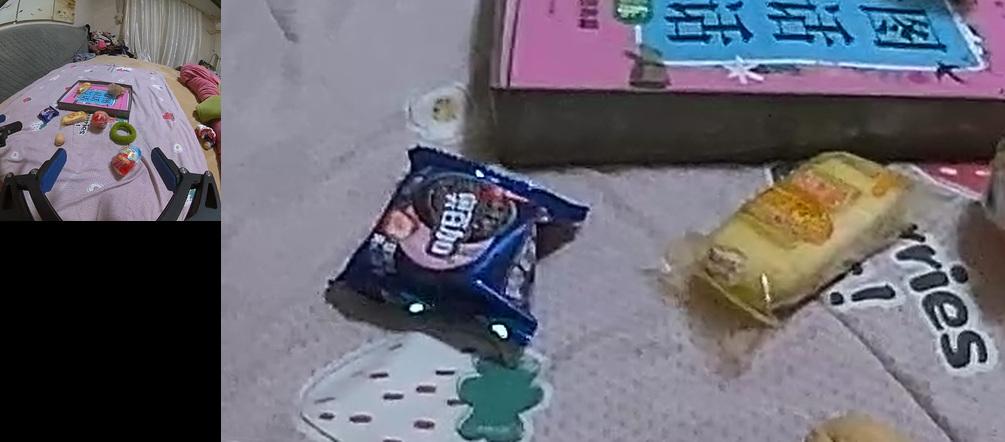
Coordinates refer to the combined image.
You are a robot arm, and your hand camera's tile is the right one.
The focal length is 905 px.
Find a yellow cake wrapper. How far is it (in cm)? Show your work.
Location: (792, 230)
Opposite edges: (768, 186), (835, 281)
Size in the image = sqrt((835 - 768)^2 + (281 - 186)^2) = 116 px
Actual size ≈ 4.0 cm
Depth = focal length * actual size / size in the image = 905 * 4.0 / 116 = 31.2 cm
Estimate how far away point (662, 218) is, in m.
0.342
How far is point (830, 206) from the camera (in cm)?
30.9
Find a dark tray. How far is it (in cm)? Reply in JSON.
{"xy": [827, 132], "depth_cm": 36.1}
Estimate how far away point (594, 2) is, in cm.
44.5
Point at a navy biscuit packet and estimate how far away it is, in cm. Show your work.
Location: (453, 249)
Opposite edges: (384, 212), (534, 279)
Size in the image = sqrt((534 - 384)^2 + (279 - 212)^2) = 164 px
Actual size ≈ 5.6 cm
Depth = focal length * actual size / size in the image = 905 * 5.6 / 164 = 30.9 cm
